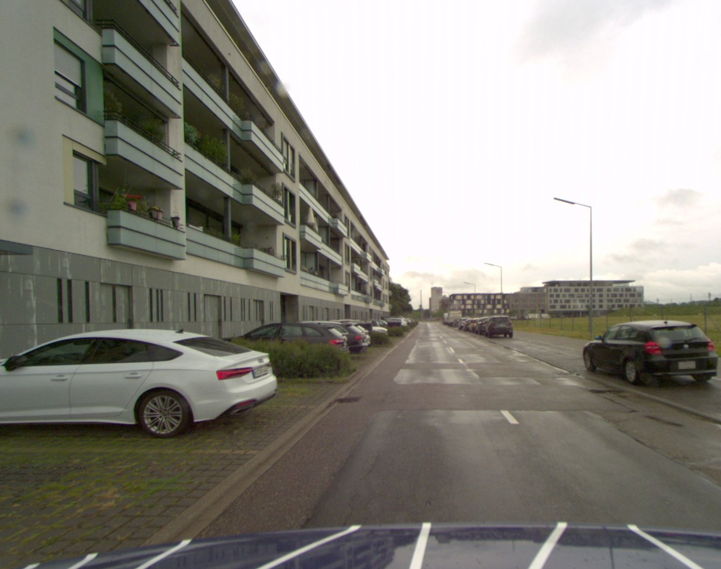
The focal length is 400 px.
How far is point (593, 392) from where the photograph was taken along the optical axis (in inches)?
332

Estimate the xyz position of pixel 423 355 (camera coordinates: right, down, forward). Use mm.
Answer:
(2875, 3137, 17247)

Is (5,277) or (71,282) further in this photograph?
(71,282)

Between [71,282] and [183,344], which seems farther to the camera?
[71,282]

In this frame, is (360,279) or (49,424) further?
(360,279)

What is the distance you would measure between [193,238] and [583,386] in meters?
16.6

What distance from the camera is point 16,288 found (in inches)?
447

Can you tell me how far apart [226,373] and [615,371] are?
8.48 m

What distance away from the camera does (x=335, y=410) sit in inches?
306

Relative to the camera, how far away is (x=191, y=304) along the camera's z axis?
18.4 metres

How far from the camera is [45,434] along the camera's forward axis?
5.70 meters

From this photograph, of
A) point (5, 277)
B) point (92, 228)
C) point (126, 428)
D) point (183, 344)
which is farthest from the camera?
point (92, 228)

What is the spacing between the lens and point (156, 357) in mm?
5847

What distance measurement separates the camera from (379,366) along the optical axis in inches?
566

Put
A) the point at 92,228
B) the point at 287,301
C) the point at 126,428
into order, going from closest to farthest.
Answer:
the point at 126,428 → the point at 92,228 → the point at 287,301

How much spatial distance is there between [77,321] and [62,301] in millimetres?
684

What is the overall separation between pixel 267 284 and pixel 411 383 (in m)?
18.1

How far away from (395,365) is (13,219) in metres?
10.8

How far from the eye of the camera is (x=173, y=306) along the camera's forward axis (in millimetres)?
17225

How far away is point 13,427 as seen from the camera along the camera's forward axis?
5.79m

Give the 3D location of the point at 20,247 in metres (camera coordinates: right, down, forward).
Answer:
(-8.16, -0.80, 11.59)

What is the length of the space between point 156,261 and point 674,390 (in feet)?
55.7

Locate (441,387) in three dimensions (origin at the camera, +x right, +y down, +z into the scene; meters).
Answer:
(2.03, 2.49, 9.38)
